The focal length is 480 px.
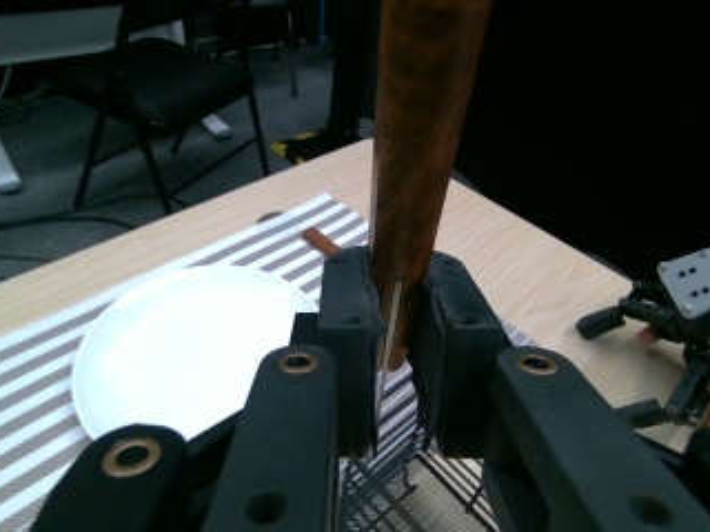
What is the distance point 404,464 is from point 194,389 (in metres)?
0.169

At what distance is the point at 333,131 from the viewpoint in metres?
1.714

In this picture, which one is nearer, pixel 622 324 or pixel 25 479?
pixel 25 479

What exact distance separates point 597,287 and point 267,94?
1.924m

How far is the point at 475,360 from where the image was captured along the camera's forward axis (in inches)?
3.07

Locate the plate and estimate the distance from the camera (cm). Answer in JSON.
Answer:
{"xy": [180, 342], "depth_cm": 39.9}

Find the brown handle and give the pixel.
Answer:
[422, 134]

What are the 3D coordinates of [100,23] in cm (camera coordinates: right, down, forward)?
(-94.1, -90.2, 175.1)

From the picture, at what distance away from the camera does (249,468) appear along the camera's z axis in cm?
5.2

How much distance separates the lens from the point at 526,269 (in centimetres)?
52.8

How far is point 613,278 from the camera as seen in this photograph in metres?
0.533

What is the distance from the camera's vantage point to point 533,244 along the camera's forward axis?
1.837ft

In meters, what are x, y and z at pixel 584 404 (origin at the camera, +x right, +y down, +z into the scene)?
(0.030, 0.018, 0.063)

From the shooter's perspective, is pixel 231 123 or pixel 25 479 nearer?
pixel 25 479

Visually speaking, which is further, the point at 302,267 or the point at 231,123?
the point at 231,123

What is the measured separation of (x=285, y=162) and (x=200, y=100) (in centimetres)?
55.1

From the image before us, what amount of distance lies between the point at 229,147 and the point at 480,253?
146.2cm

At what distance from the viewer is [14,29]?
161.0 cm

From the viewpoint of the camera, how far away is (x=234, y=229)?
1.718ft
